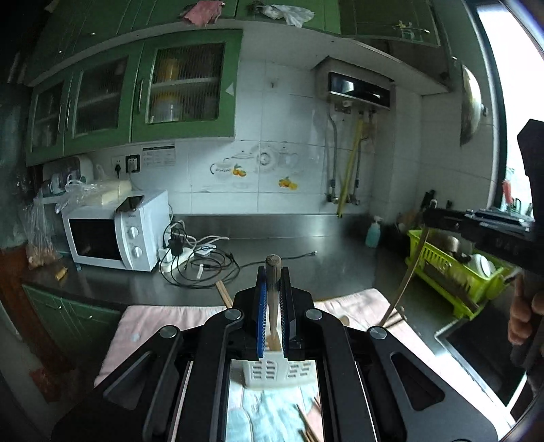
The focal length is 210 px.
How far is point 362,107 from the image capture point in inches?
34.18

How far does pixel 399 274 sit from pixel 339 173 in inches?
23.31

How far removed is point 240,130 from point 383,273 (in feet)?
2.927

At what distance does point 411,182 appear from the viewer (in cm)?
97.7

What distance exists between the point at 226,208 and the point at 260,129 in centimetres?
41.6

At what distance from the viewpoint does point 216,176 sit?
3.125 ft

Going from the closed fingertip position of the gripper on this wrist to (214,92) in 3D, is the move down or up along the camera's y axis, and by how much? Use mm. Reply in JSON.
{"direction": "up", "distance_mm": 460}

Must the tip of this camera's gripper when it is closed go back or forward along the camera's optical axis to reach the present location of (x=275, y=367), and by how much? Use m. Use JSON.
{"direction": "forward", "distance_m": 0.148}

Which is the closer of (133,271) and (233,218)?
(133,271)

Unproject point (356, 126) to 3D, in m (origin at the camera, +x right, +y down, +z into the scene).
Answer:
(0.438, -0.499, 0.984)

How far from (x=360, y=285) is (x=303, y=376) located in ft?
1.547

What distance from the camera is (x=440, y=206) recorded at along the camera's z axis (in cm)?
84.3

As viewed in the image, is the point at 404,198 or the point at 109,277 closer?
the point at 109,277

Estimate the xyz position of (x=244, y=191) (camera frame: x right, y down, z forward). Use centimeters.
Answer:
(-14.5, -13.7, 100.2)

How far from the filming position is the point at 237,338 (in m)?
0.069

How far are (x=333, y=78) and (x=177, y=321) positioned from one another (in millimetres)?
1034

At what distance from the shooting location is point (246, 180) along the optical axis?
988 mm

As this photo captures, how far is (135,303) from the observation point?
50.6 centimetres

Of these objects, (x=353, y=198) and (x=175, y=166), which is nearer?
(x=175, y=166)

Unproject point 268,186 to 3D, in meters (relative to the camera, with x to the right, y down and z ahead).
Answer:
(-0.030, -0.161, 1.018)

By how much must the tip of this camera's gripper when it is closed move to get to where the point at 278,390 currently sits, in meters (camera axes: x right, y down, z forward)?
(0.009, 0.294, 0.174)

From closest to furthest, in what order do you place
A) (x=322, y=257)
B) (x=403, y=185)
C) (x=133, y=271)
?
(x=133, y=271) < (x=322, y=257) < (x=403, y=185)

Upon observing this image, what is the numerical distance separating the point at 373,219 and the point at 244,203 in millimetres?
674

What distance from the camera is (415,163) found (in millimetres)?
943

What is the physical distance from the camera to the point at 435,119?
0.779 metres

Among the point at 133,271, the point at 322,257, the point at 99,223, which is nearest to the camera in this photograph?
the point at 99,223

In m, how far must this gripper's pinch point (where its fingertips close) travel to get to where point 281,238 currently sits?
0.947
